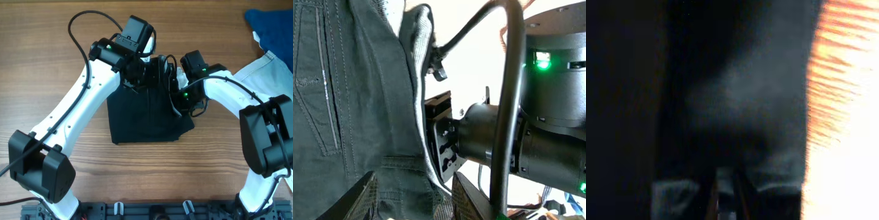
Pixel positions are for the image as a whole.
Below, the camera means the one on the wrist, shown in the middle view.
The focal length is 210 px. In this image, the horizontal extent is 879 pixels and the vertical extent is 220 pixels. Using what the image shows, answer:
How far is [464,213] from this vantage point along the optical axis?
0.08 meters

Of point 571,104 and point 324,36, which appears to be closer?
point 571,104

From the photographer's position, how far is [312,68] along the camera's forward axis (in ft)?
0.68

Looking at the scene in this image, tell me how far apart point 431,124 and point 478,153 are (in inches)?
1.75

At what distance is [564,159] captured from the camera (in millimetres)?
133

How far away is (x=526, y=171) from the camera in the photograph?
151 mm

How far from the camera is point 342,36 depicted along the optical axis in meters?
0.21

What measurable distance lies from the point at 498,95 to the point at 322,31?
0.927 feet

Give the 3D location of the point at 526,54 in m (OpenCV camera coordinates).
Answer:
(0.043, -0.028, 0.109)

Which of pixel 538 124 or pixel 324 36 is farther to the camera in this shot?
pixel 324 36

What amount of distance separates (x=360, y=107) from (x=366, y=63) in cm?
5.2

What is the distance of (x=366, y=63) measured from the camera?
0.732 ft

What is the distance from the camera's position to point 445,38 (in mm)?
288

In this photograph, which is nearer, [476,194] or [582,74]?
[476,194]

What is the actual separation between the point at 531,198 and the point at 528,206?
0.84 inches

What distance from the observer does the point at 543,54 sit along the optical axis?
104 mm

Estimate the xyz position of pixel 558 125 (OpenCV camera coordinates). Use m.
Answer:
(0.063, 0.008, 0.119)
